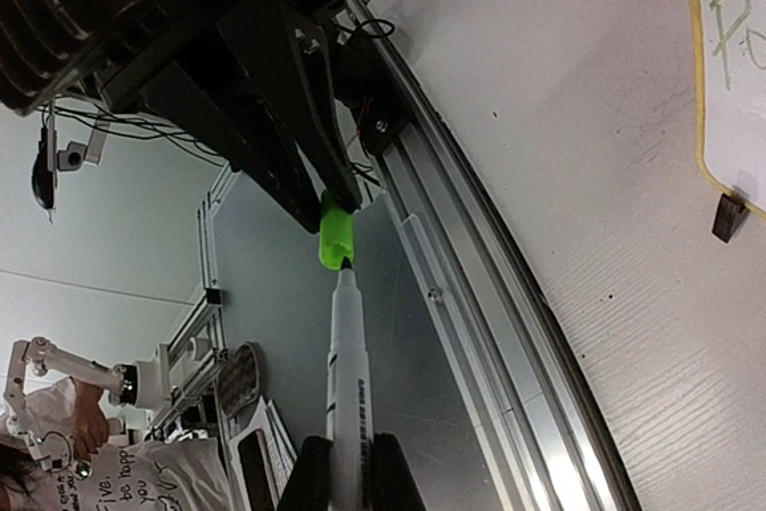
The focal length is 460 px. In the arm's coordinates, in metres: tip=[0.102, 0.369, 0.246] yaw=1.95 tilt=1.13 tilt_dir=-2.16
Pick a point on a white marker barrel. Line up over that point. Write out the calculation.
White marker barrel: pixel (347, 366)
Going straight down, the gripper lands at: (653, 388)
Error right in the image ~ -0.004 m
Error up in the image ~ 0.020 m
Image right, in the arm's axes = (cos(yaw), sin(yaw)) = (cos(1.95), sin(1.95)) = (-0.370, 0.929)
Image up, in the arm's axes = (-sin(yaw), cos(yaw)) = (-0.929, -0.370)
Move = error right * image right + error up * image up = -0.004 * (-0.370, 0.929) + 0.020 * (-0.929, -0.370) = (-0.017, -0.011) m
New position = tip + move = (0.102, 0.369) + (-0.017, -0.011) = (0.085, 0.358) m
Distance to move = sqrt((-0.017)**2 + (-0.011)**2) = 0.02025 m
Lined up already (within 0.02 m)? 0.02025 >= 0.02, so no
